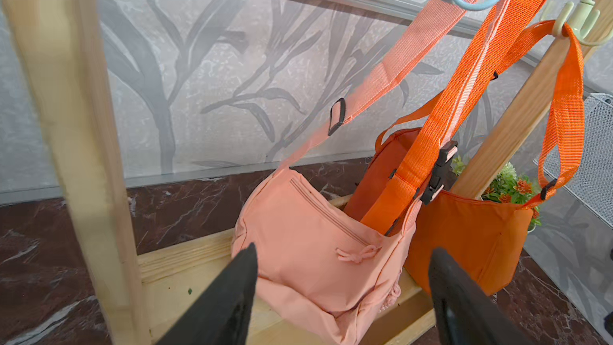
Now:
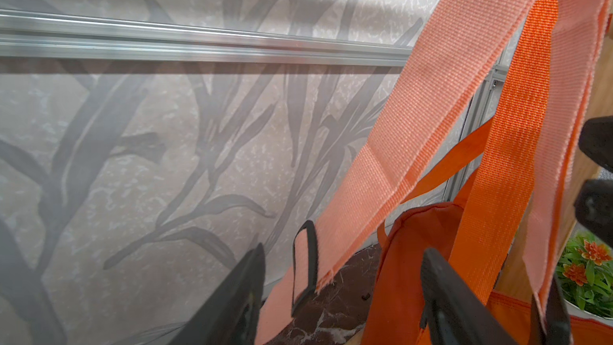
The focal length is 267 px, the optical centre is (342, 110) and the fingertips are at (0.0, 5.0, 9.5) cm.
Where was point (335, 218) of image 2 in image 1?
[357, 96]
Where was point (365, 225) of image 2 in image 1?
[372, 97]
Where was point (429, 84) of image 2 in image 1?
[417, 37]
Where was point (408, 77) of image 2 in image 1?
[409, 31]
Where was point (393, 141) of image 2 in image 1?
[394, 61]
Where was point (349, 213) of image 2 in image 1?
[365, 92]
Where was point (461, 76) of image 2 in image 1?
[430, 36]
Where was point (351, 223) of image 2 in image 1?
[365, 97]
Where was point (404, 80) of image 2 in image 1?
[407, 32]
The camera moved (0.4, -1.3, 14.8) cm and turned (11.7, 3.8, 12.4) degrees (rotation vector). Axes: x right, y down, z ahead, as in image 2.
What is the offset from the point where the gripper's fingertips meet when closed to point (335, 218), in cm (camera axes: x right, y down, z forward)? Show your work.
Match in image 1: (357, 96)
Lens distortion: small, but non-square pixels can throw off triangulation
Depth by eye: about 15.3 cm
Right of the camera: about -0.4 cm
Down from the camera: about 5.8 cm
From the fingertips = (right, down, depth) - fingertips = (-0.4, 5.8, 15.3) - (0.0, 5.0, 9.5) = (-0.4, 0.8, 5.8) cm
Between the fingers? no
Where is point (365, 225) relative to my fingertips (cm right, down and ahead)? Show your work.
Match in image 1: (372, 97)
Lens distortion: small, but non-square pixels can throw off triangulation
Depth by eye: about 13.2 cm
Right of the camera: about 1.1 cm
Down from the camera: about 5.3 cm
From the fingertips = (right, down, depth) - fingertips = (1.1, 5.3, 13.2) - (0.0, 5.0, 9.5) = (1.1, 0.3, 3.7) cm
Between the fingers? no
